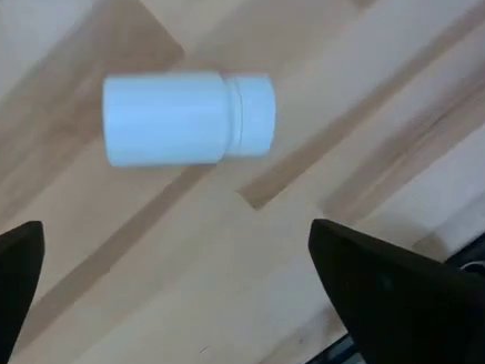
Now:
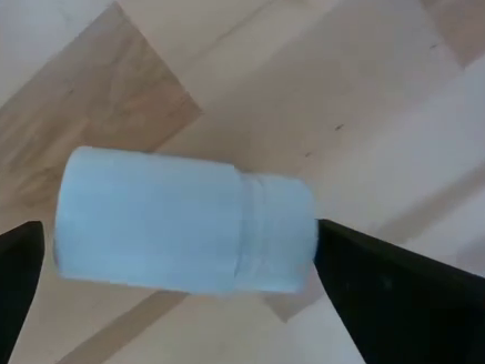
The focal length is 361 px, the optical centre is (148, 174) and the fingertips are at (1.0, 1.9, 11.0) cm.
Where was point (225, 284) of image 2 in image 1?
[218, 152]
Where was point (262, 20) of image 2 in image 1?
out of view
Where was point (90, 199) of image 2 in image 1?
[125, 110]
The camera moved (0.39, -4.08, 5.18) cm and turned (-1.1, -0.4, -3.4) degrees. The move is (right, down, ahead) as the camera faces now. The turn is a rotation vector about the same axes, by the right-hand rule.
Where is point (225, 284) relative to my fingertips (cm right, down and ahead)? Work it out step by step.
In image 1: (218, 152)
Lens distortion: small
Without the rotation = (218, 152) rotated by (1.1, 0.4, 3.4) degrees = (222, 149)
Disparity in y = 149 - 284 = -135 px
Pixels from centre = 149 - 174 = -25 px
Depth = (focal length * move down - pixels from centre * move ahead) / disparity = (361 * (-4.08) - (-25) * 5.18) / (-135) = (-1472.88 - (-129.5)) / (-135) = -1343.38 / (-135) = 10.0 cm
Right of the camera = (x - centre x) * depth / focal length = (225 - 148) * 10.0 / 361 = 2.1 cm
Down from the camera = (y - centre y) * depth / focal length = (284 - 174) * 10.0 / 361 = 3.0 cm
From the fingertips = (right, down, depth) - fingertips = (2.1, 3.0, 10.0) - (1.0, 1.9, 11.0) = (1.1, 1.1, -1.0) cm
Between the fingers? yes
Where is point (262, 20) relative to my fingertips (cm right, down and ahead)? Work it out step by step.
In image 1: out of view, so can't triangulate
Estimated depth: about 11.7 cm
Right of the camera = (x - centre x) * depth / focal length = (262 - 148) * 11.7 / 361 = 3.7 cm
Down from the camera = (y - centre y) * depth / focal length = (20 - 174) * 11.7 / 361 = -5.0 cm
From the fingertips = (right, down, depth) - fingertips = (3.7, -5.0, 11.7) - (1.0, 1.9, 11.0) = (2.7, -6.9, 0.7) cm
Between the fingers? no
